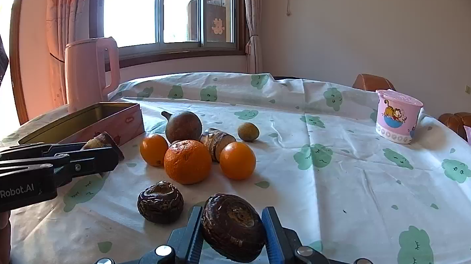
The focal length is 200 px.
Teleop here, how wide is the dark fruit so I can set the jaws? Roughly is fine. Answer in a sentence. The physical width of the dark fruit comes out to 4cm.
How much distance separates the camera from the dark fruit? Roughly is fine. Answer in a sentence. The range from the camera to the dark fruit is 9cm.
